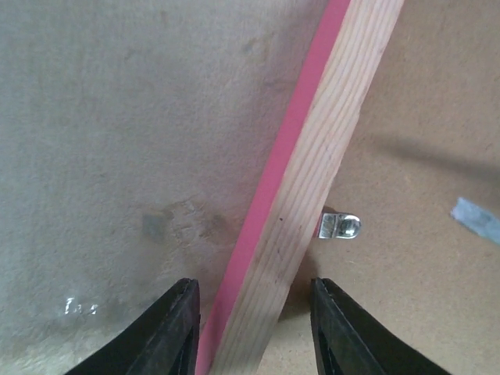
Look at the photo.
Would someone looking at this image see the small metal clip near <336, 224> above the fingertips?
Yes
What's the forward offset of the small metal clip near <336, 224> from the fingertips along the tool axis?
1.0 cm
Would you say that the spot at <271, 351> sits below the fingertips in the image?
Yes
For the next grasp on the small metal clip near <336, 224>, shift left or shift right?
Right
